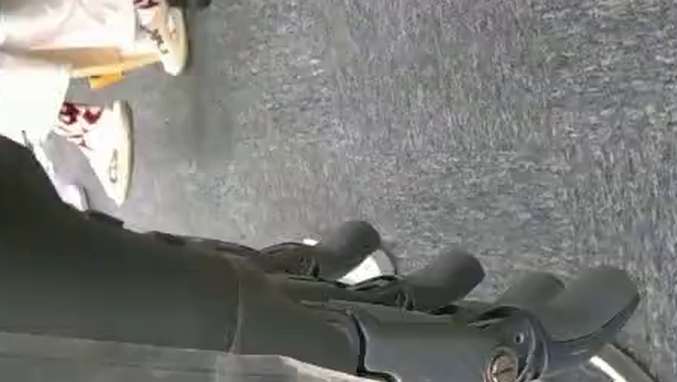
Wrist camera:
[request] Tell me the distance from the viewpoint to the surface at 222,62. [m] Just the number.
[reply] 1.511
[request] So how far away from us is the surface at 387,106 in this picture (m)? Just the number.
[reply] 1.041
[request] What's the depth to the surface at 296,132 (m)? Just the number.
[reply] 1.305
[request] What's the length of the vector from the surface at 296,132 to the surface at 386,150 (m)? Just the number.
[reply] 0.288
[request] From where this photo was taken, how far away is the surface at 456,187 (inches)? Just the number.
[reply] 37.4
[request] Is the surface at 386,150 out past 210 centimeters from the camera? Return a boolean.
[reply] false
